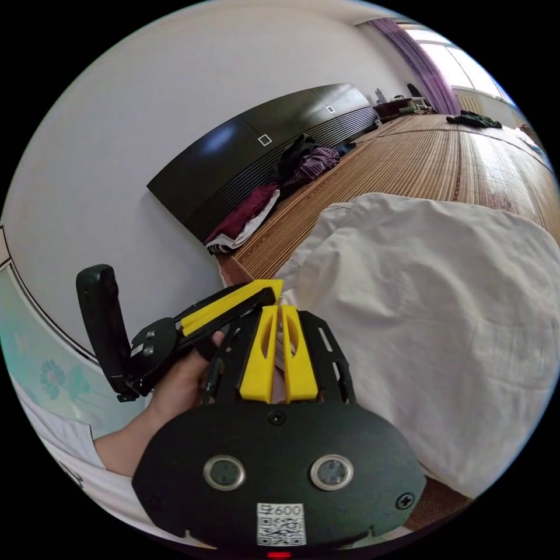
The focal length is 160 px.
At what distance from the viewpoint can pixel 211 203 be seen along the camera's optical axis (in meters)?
0.91

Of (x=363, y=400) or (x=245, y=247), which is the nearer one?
(x=363, y=400)

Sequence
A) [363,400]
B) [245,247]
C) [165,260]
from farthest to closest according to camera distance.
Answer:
[165,260] → [245,247] → [363,400]

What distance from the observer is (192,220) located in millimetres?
912

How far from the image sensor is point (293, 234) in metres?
0.43

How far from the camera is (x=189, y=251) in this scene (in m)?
1.07

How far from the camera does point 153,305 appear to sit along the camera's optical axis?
43.13 inches

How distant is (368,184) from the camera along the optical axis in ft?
1.20

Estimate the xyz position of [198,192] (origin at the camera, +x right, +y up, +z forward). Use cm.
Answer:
(-50.4, 59.6, 85.6)

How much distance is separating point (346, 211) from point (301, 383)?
29.6 centimetres

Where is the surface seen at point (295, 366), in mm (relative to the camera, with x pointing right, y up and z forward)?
(7, -36, 69)

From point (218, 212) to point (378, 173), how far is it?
916 mm

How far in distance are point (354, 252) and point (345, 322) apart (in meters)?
0.10

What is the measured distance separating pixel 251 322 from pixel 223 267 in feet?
1.83

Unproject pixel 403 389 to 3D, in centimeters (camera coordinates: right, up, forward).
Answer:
(10.5, -8.5, 9.7)

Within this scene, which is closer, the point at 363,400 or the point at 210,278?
the point at 363,400

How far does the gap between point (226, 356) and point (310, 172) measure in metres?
0.82

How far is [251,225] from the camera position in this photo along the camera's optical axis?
60.2 cm

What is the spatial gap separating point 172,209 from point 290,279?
39.82 inches

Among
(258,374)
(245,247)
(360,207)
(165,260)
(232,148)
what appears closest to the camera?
(258,374)

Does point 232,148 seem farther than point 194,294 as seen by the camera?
No

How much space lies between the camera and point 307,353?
76mm

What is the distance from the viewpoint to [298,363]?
0.07 meters
